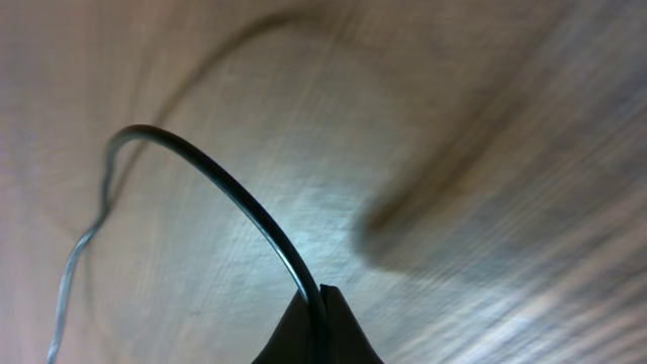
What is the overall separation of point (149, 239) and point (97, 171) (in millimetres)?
42

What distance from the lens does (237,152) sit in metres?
0.11

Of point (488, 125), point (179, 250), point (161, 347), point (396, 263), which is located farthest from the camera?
point (161, 347)

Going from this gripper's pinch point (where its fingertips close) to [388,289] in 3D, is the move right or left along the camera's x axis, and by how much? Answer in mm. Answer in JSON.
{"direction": "right", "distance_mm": 22}

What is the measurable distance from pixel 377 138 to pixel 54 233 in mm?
224

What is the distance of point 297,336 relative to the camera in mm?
64

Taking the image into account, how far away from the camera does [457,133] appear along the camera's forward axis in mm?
80

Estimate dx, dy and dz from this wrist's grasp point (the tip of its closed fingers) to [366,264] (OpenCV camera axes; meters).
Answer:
(0.015, -0.008, 0.012)

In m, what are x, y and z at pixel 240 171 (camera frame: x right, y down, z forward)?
(-0.028, -0.003, 0.117)

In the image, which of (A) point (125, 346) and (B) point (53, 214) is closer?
(B) point (53, 214)

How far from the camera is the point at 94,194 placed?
0.17 metres

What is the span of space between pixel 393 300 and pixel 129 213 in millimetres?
130

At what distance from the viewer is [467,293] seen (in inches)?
3.71

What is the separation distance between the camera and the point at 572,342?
86mm

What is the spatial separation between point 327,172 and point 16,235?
0.27 m

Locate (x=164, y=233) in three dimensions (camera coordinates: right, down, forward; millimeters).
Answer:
(-72, 24, 151)

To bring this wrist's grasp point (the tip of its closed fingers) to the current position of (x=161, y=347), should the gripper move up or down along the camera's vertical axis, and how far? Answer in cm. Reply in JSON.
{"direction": "down", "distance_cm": 6.5}

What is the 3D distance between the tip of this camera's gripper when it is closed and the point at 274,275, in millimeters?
38

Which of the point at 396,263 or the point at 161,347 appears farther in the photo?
the point at 161,347

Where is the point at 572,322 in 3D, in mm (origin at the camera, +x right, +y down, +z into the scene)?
(65, 37, 84)

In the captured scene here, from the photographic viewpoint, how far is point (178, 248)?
5.93 inches

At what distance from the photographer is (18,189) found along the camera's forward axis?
0.21 metres

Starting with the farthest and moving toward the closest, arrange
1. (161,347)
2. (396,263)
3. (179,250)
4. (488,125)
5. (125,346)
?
(125,346) → (161,347) → (179,250) → (396,263) → (488,125)

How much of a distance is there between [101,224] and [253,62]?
13.7 centimetres

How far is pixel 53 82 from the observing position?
0.15 meters

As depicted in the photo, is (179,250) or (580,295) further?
(179,250)

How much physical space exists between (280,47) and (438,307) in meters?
0.09
